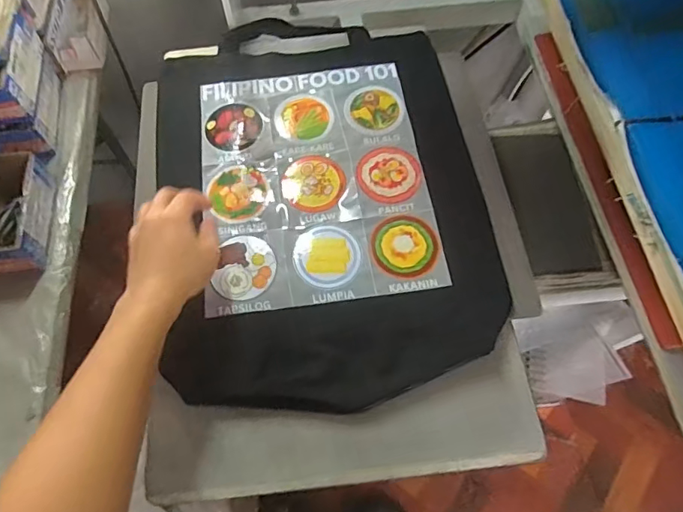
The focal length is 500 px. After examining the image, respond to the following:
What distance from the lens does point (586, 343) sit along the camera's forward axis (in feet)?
3.534

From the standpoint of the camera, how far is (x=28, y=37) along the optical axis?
71.5 centimetres

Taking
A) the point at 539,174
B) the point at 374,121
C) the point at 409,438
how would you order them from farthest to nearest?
the point at 539,174 → the point at 374,121 → the point at 409,438

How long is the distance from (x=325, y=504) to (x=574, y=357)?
697 millimetres

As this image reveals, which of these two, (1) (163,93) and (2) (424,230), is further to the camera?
(1) (163,93)

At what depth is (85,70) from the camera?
85.3 centimetres

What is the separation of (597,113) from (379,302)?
12.27 inches

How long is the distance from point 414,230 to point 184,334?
0.286 metres

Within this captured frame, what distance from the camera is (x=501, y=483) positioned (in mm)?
1312

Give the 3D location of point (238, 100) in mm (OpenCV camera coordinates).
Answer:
(-142, -215, 661)

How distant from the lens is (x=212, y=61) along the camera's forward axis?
0.694m

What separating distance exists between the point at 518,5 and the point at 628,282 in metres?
0.606

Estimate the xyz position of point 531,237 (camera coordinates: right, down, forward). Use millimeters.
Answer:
(285, -31, 771)

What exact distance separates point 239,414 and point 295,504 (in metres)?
0.866

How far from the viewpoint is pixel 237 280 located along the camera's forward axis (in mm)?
564

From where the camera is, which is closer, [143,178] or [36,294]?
[143,178]

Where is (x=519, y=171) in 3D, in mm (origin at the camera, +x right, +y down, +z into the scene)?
(270, -131, 768)

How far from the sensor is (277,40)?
0.721 m

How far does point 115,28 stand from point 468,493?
131.4 centimetres

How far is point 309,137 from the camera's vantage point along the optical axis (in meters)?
0.642

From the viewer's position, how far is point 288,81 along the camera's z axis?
26.66 inches

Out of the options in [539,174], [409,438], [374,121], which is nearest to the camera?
[409,438]
